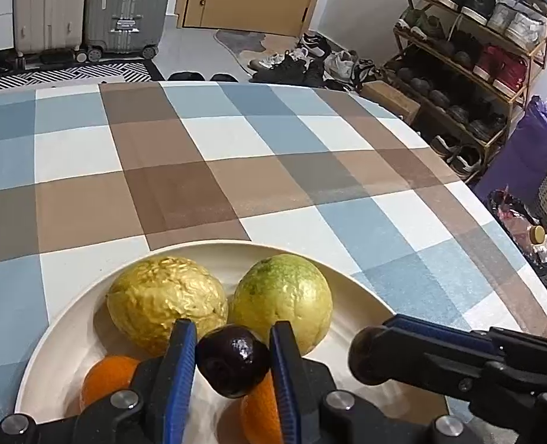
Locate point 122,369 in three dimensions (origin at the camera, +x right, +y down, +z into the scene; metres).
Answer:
(-0.052, 0.052, 0.112)

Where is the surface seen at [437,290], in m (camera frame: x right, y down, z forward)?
(0.128, 0.051, 0.257)

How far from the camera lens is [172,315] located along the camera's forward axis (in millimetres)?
132

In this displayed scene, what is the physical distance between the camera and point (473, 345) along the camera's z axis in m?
0.13

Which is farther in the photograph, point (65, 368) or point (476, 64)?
point (476, 64)

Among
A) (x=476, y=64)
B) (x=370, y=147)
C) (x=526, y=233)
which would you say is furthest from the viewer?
(x=476, y=64)

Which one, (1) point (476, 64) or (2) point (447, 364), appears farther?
(1) point (476, 64)

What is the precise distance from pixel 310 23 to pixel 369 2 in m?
0.52

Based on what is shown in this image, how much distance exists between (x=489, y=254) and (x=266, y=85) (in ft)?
1.03

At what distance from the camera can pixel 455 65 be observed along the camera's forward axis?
1295mm

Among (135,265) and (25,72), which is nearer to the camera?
(135,265)

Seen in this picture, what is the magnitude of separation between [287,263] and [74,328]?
100 millimetres

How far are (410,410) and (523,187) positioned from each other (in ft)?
4.29

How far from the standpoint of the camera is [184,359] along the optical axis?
0.10 meters

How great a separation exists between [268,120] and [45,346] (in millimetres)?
295

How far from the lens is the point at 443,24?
1367 millimetres

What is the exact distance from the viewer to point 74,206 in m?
0.21

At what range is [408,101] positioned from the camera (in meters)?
1.47

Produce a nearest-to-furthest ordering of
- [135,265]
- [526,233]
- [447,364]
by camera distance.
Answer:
[447,364] < [135,265] < [526,233]

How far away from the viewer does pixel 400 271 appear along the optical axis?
25.9 cm

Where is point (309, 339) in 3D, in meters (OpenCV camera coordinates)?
(0.017, 0.051, 0.154)

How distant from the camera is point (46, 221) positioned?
19.4 cm

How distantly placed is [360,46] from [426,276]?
216.3cm
